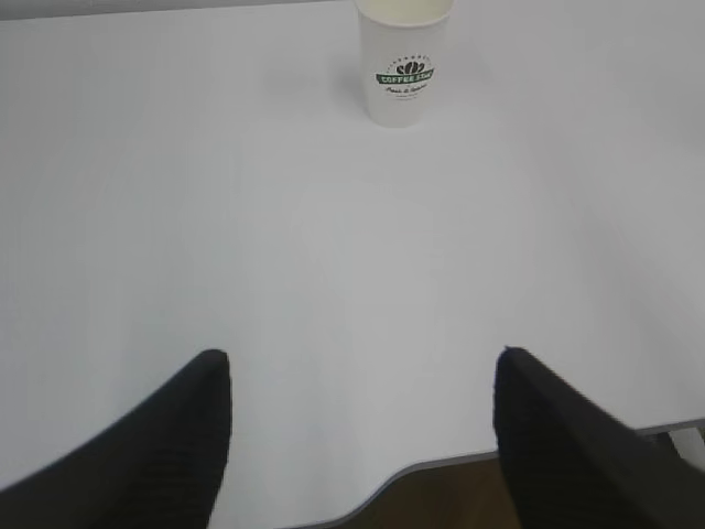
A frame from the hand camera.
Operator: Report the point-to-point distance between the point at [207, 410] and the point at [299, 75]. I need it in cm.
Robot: 54.7 centimetres
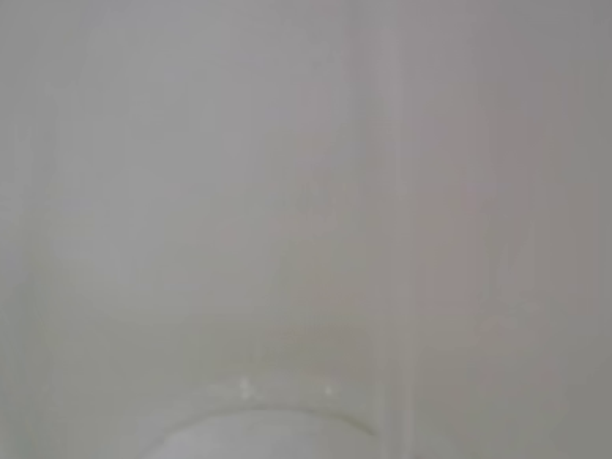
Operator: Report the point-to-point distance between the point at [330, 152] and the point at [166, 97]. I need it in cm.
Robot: 7.0 centimetres
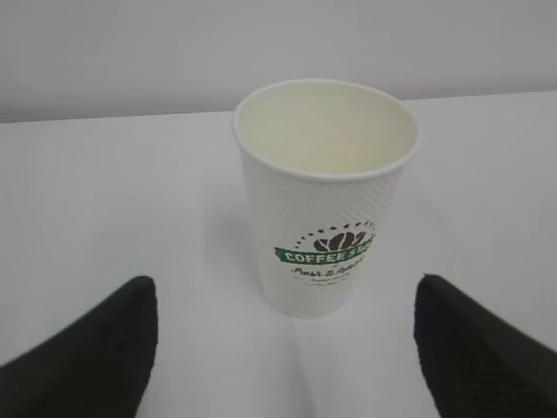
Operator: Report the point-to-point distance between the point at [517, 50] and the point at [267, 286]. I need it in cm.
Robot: 41.4 centimetres
